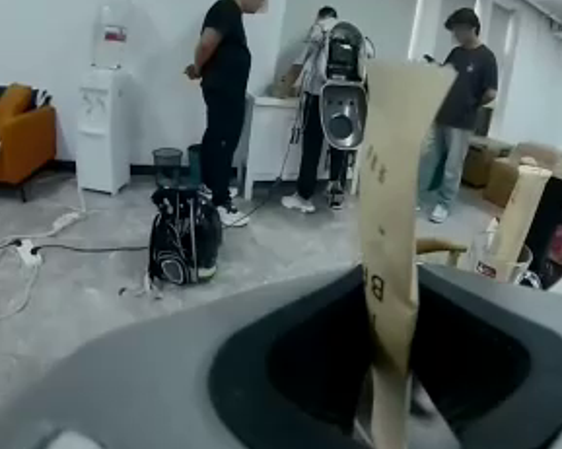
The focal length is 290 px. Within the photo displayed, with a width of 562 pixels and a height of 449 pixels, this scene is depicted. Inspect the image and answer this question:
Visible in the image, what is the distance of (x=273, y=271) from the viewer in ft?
5.58

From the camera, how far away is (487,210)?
2.39m

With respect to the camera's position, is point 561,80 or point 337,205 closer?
point 337,205

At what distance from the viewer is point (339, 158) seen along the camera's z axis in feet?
7.22

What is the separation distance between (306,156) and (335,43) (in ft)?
2.84

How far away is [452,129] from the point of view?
190.3 cm

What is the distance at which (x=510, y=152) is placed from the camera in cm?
257.6

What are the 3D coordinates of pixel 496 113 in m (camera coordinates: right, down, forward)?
(3.281, -1.563, 3.461)

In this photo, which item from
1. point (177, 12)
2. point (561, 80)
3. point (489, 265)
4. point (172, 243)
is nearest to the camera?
point (489, 265)

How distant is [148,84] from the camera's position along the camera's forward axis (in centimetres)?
225.9

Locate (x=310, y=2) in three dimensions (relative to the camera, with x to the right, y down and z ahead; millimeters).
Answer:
(141, -2001, 2217)

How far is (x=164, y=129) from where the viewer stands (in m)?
2.46

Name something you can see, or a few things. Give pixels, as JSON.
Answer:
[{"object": "beige paper box", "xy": [395, 251]}]

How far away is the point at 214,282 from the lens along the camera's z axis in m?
1.60

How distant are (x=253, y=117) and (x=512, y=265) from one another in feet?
6.76

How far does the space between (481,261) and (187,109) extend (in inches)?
100.46

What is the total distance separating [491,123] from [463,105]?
2728 millimetres

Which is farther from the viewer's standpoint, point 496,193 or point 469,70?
point 496,193
